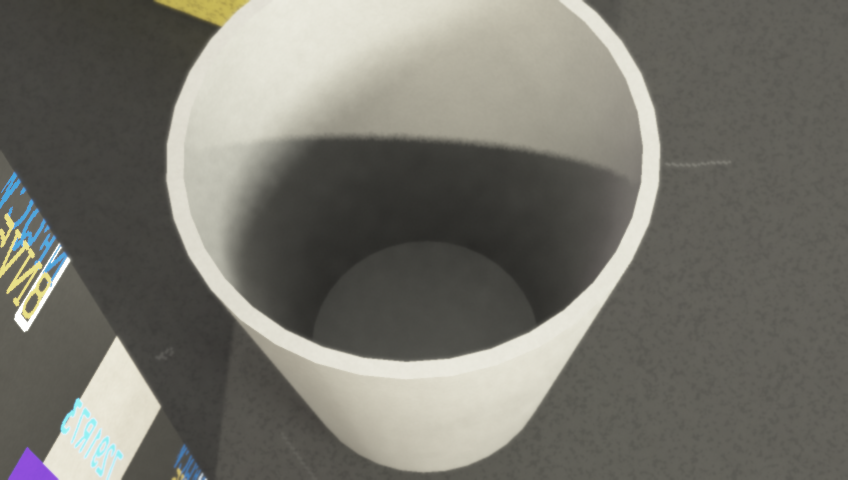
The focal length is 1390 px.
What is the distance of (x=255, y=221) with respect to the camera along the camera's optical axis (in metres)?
0.290

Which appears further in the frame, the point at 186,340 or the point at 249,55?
the point at 186,340

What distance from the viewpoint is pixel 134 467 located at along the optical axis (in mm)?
268

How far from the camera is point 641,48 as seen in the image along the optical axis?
37.5 cm

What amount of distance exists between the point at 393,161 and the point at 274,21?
0.063 meters

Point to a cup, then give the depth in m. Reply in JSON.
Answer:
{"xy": [415, 205], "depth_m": 0.334}

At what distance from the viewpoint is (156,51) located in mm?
378

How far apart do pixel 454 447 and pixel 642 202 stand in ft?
0.272

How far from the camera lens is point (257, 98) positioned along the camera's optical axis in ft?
0.898

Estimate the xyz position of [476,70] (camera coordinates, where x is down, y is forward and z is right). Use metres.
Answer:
(-0.035, 0.288, 0.011)

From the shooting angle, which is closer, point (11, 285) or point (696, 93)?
point (11, 285)

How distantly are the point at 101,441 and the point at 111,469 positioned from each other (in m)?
0.012

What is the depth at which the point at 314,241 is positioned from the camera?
1.061 feet

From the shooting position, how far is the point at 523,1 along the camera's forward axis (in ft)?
0.870

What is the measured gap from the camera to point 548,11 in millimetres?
263

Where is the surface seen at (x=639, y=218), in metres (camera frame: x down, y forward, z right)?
(-0.004, 0.239, 0.037)

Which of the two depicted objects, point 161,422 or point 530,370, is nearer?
point 530,370

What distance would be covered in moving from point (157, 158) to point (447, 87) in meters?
0.102
